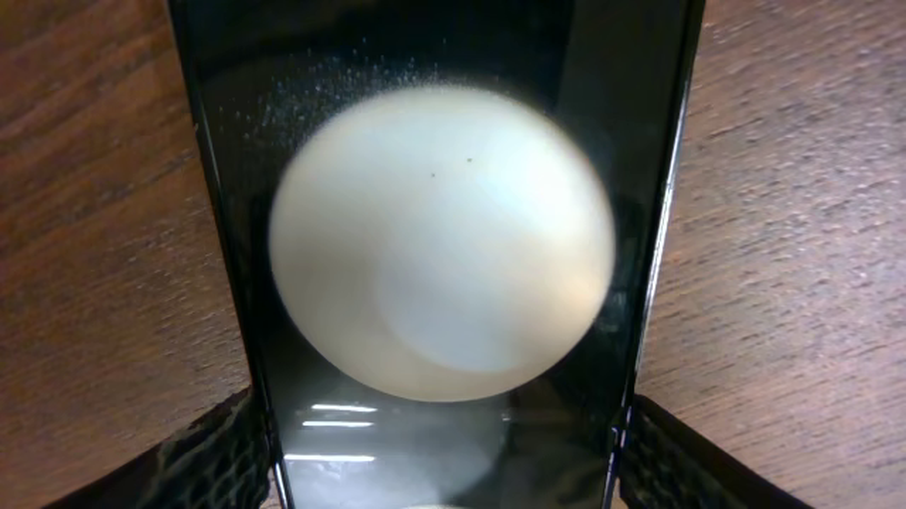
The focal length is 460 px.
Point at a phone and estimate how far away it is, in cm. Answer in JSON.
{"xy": [288, 58], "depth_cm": 6.4}
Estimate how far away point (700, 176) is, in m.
0.079
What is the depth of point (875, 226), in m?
0.082
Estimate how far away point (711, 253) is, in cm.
8.5
